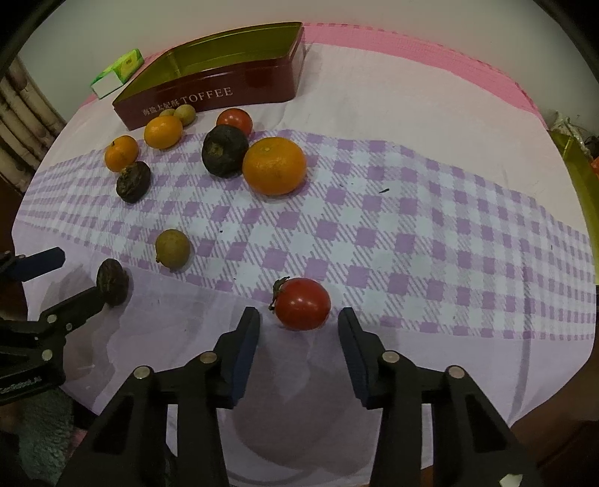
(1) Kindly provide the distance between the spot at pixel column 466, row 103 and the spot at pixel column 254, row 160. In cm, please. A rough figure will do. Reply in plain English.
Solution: The distance separating the spot at pixel column 466, row 103 and the spot at pixel column 254, row 160 is roughly 29 cm.
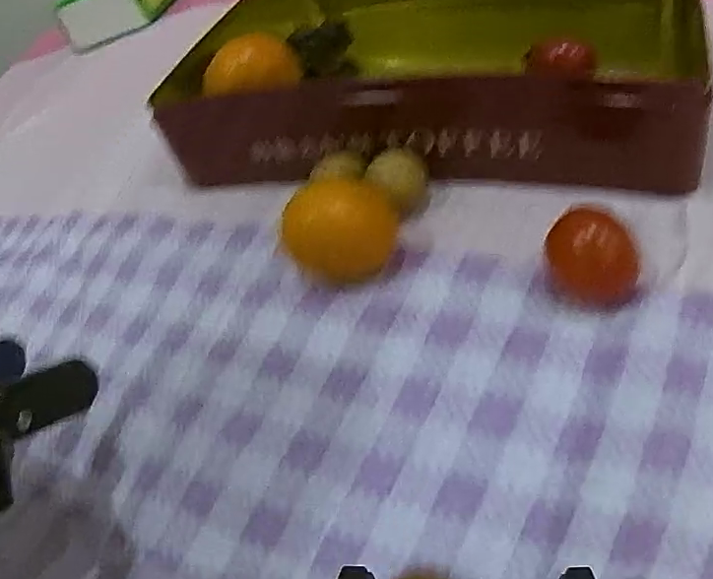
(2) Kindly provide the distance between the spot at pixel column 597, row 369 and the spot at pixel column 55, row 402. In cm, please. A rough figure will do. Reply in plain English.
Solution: The distance separating the spot at pixel column 597, row 369 and the spot at pixel column 55, row 402 is roughly 17 cm.
